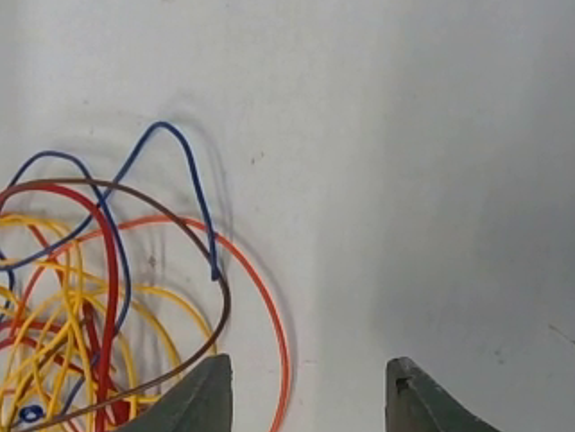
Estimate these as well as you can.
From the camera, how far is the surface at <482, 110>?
16.6 centimetres.

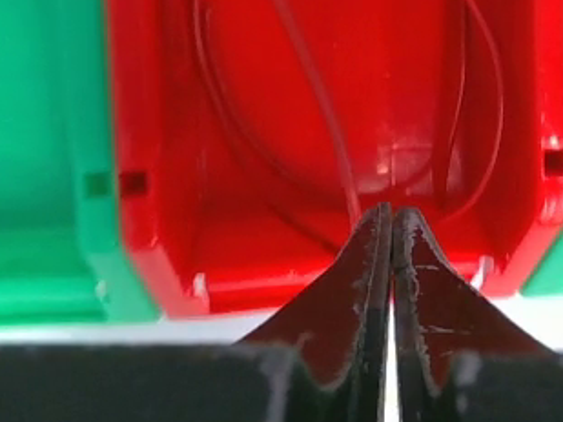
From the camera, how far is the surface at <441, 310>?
8.9 centimetres.

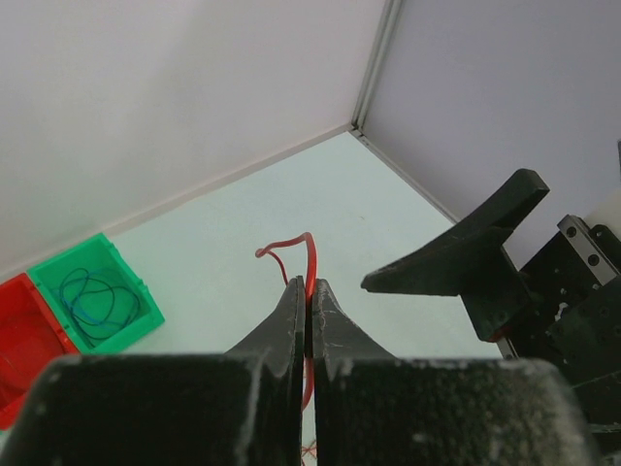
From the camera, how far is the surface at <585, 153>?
66.8 centimetres.

